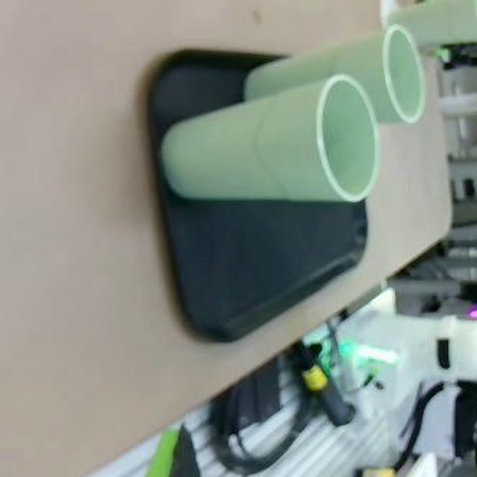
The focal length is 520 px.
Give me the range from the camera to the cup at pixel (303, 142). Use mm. 325mm.
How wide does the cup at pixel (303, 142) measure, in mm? 72mm.
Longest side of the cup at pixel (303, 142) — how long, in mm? 170mm.
